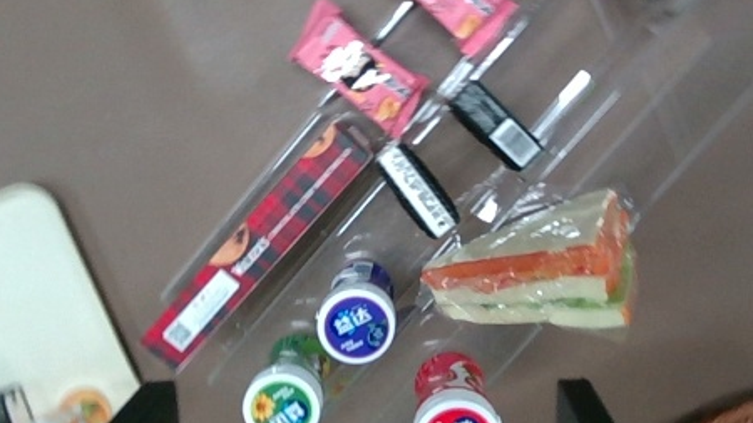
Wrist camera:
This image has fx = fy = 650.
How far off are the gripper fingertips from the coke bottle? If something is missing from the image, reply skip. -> skip
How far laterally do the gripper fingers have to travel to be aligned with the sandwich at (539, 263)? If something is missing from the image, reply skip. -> 3.3 in right.
